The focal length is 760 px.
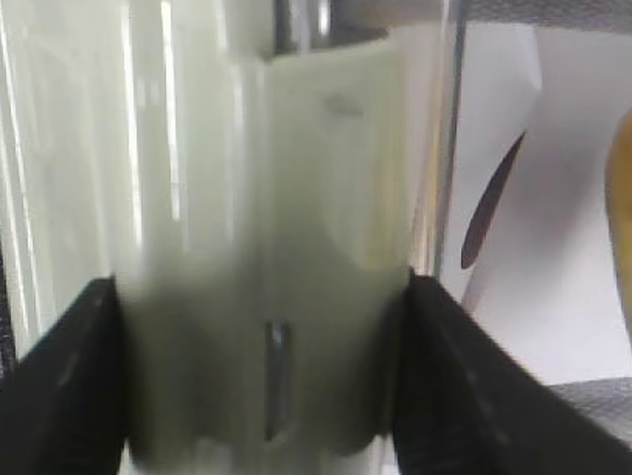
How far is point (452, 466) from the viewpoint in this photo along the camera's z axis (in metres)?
0.089

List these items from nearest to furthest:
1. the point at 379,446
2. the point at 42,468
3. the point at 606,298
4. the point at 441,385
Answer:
1. the point at 42,468
2. the point at 441,385
3. the point at 379,446
4. the point at 606,298

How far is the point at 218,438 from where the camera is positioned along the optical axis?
0.342 ft

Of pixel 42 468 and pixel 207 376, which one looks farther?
pixel 207 376

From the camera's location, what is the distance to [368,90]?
0.286 feet

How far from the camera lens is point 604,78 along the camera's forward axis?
27.5 centimetres

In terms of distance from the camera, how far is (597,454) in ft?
0.250

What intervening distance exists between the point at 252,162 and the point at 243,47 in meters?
0.013

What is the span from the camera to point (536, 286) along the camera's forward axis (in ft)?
0.992

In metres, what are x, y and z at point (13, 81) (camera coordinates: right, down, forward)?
(-0.054, -0.028, 0.132)

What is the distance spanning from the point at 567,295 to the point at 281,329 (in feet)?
0.728

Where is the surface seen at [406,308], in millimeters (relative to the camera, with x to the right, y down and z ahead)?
(12, 10, 108)

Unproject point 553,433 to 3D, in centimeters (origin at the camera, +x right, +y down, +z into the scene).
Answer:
(2.3, 1.9, 8.0)

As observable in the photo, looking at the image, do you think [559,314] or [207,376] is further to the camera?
[559,314]

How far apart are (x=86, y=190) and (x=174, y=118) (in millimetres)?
36

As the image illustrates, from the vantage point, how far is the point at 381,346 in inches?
4.16

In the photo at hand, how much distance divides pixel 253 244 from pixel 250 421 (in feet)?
0.084

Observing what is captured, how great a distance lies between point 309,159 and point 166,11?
0.024 metres

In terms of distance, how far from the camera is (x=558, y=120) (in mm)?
288

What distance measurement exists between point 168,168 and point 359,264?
27 millimetres

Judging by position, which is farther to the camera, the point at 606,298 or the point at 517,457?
the point at 606,298

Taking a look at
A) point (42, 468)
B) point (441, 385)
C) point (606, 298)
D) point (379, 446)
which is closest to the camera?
point (42, 468)

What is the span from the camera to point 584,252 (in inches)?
11.36
